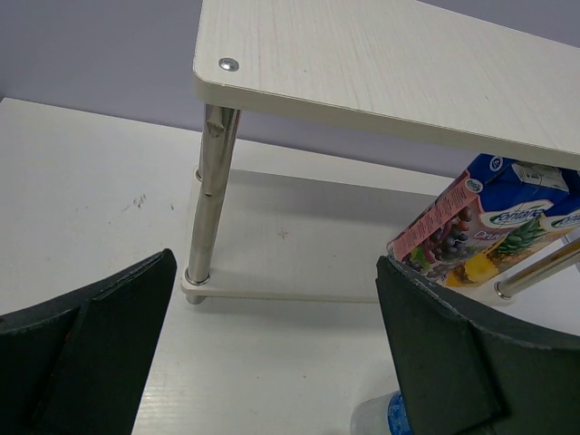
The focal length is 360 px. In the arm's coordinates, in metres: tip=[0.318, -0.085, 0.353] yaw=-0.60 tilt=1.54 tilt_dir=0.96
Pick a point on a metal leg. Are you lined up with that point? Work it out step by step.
Metal leg: pixel (220, 127)
Where the gripper would land, going straight down: (201, 405)
Error right in the image: about -0.034 m, ignoring height (the point only appears right of the landing spot because of the viewpoint)
Error up in the image: about 0.115 m
Image right, in the arm's axes = (cos(yaw), sin(yaw)) = (cos(-0.60), sin(-0.60)) = (0.825, -0.565)
Image up, in the arm's axes = (-sin(yaw), cos(yaw)) = (0.565, 0.825)
Move = error right * image right + error up * image up = -0.034 * (0.825, -0.565) + 0.115 * (0.565, 0.825) = (0.037, 0.114) m
New position = tip + move = (0.318, -0.085) + (0.037, 0.114) = (0.355, 0.029) m
Distance to move = sqrt(0.037^2 + 0.114^2) = 0.120 m
Lined up (within 0.02 m)? 0.120 >= 0.02, so no
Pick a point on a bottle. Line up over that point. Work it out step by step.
Bottle: pixel (381, 416)
Where the gripper would land, going straight down: (201, 405)
Error right in the image: about 0.186 m
Error up in the image: about -0.013 m
Image right, in the arm's axes = (cos(yaw), sin(yaw)) = (cos(-0.60), sin(-0.60)) = (0.825, -0.565)
Image up, in the arm's axes = (-sin(yaw), cos(yaw)) = (0.565, 0.825)
Move = error right * image right + error up * image up = 0.186 * (0.825, -0.565) + (-0.013) * (0.565, 0.825) = (0.146, -0.116) m
New position = tip + move = (0.318, -0.085) + (0.146, -0.116) = (0.464, -0.201) m
Distance to move = sqrt(0.146^2 + (-0.116)^2) = 0.186 m
Lined up before moving (within 0.02 m)? 0.186 >= 0.02, so no
